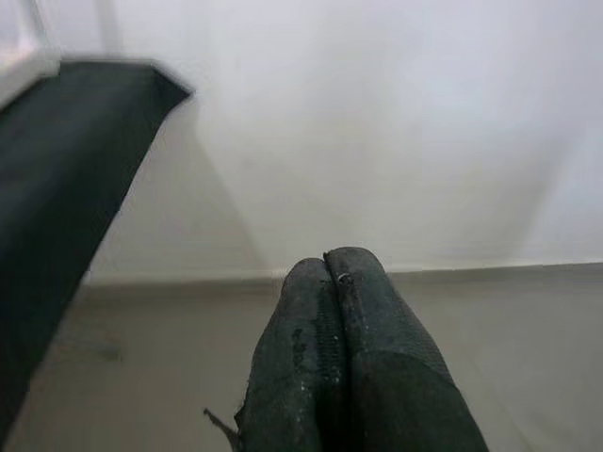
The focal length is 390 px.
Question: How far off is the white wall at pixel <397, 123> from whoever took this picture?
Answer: Maybe 895 millimetres.

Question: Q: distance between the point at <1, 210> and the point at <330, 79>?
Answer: That's roughly 667 millimetres.

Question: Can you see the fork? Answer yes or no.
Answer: no

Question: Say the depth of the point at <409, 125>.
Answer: Its depth is about 901 millimetres.

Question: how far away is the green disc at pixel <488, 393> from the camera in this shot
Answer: I can't tell, because I don't see any green disc.

